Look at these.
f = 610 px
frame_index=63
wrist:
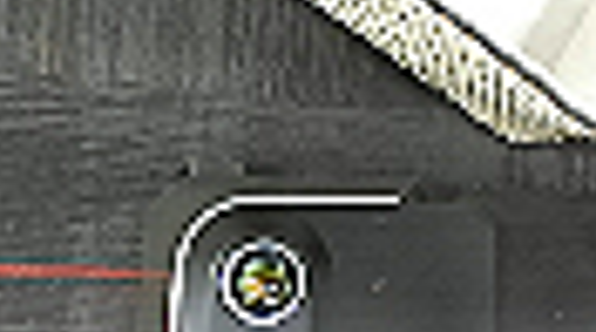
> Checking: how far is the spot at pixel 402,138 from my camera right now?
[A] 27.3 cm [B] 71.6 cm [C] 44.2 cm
B
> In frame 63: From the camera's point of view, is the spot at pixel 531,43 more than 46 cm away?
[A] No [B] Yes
B
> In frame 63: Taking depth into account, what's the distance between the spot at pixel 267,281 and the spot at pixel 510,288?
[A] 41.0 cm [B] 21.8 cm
B
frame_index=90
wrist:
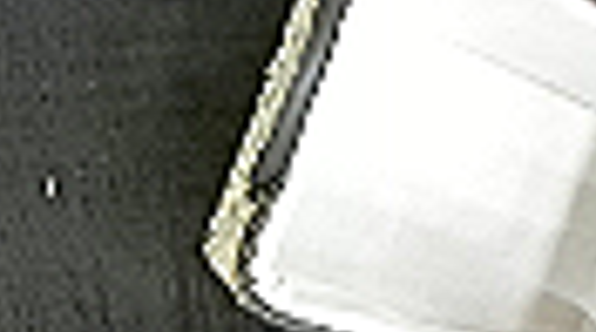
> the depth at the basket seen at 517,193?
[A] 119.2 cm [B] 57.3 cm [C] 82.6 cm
B
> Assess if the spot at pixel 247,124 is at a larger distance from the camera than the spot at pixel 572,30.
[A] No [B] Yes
B
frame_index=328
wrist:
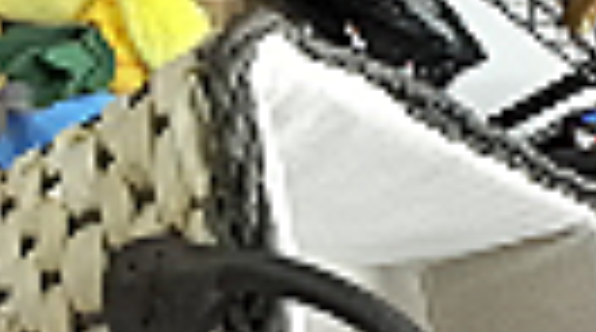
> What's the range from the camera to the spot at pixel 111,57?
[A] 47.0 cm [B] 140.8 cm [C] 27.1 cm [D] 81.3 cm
A
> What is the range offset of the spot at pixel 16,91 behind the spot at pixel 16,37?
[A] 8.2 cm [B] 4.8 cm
A
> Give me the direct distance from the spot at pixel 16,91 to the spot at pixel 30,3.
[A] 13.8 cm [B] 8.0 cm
B
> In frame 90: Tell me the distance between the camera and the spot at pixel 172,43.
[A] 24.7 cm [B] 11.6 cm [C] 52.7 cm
C
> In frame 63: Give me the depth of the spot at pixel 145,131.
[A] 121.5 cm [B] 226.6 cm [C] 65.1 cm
C
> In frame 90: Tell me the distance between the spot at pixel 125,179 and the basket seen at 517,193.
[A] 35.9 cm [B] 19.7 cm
A
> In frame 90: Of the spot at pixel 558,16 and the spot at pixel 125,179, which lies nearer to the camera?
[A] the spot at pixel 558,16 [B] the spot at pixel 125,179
A
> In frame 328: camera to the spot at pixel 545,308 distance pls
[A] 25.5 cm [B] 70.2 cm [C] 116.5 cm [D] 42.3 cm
D
